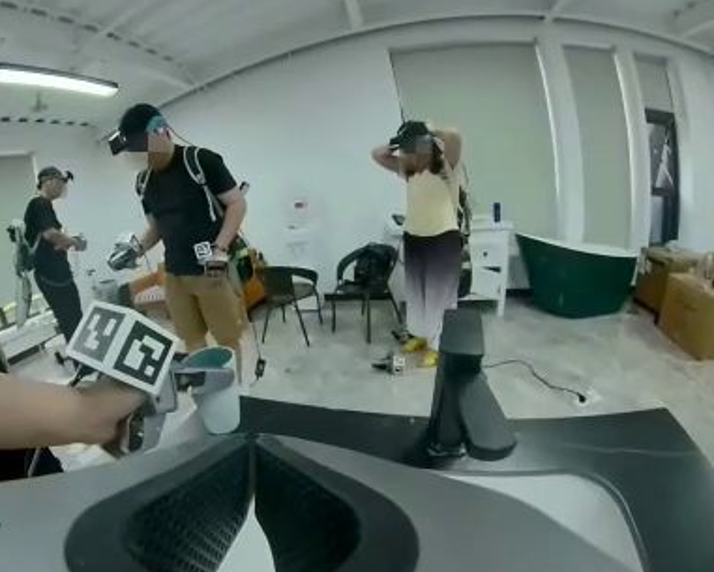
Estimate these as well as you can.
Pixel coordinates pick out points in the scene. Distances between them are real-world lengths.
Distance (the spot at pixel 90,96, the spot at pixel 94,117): 2.0 ft
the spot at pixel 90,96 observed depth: 6.3 ft
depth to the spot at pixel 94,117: 7.7 ft
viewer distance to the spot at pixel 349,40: 7.9 ft
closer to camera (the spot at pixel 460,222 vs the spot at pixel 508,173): the spot at pixel 460,222
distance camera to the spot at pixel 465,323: 1.0 ft
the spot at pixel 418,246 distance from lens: 5.8 ft
